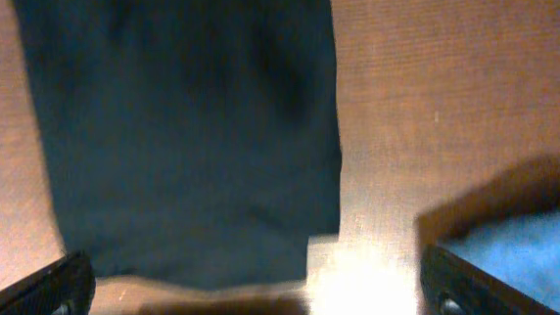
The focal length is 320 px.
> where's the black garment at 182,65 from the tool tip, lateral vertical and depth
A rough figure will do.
Head 34 mm left, 43 mm up and 105 mm forward.
